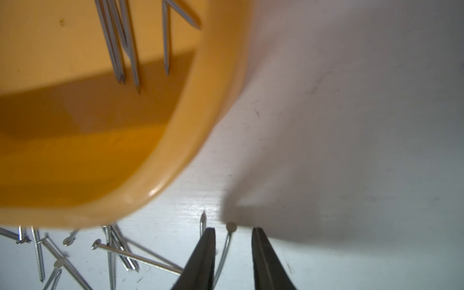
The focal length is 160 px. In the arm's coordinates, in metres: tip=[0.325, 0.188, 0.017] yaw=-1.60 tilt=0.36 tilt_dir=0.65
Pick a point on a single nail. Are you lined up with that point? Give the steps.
Single nail: pixel (230, 227)
Where the gripper would land: (236, 226)
Gap right in the image ~ -0.003 m
Gap up in the image ~ -0.001 m
Image right, in the arm's axes = (cos(yaw), sin(yaw)) = (cos(-1.60), sin(-1.60)) = (-0.029, -1.000)
Image up, in the arm's axes = (-sin(yaw), cos(yaw)) = (1.000, -0.029)
Move = gap right * image right + gap up * image up = -0.003 * (-0.029, -1.000) + (-0.001) * (1.000, -0.029) = (-0.001, 0.003) m
New position = tip + move = (0.325, 0.188) + (-0.001, 0.003) = (0.324, 0.191) m
Distance to move = sqrt((-0.001)**2 + 0.003**2) = 0.003 m
Lined up (within 0.02 m)? 0.003 < 0.02, so yes
